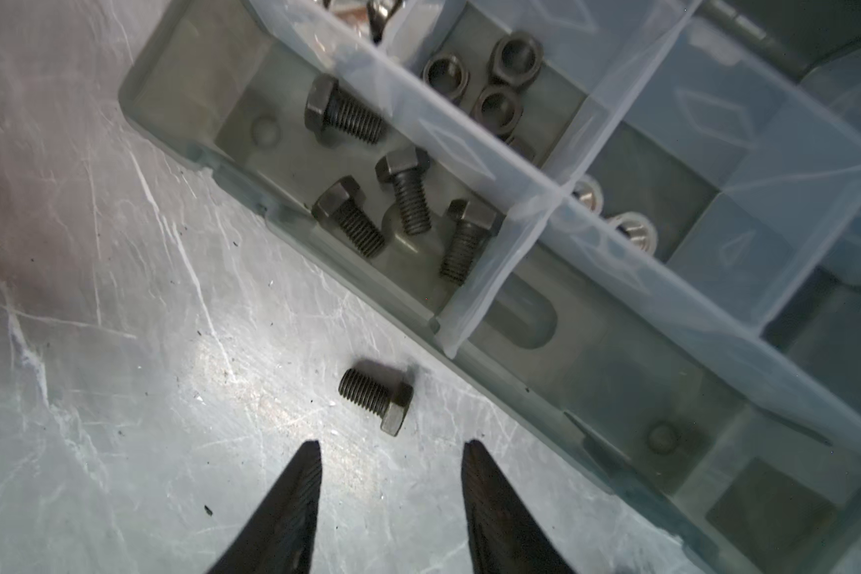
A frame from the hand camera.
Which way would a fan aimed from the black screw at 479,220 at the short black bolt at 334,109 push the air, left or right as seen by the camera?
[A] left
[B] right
A
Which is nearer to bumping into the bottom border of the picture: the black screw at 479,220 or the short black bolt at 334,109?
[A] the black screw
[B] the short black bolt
A
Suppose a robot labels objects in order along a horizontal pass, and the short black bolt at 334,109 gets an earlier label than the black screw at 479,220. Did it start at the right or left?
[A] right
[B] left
B
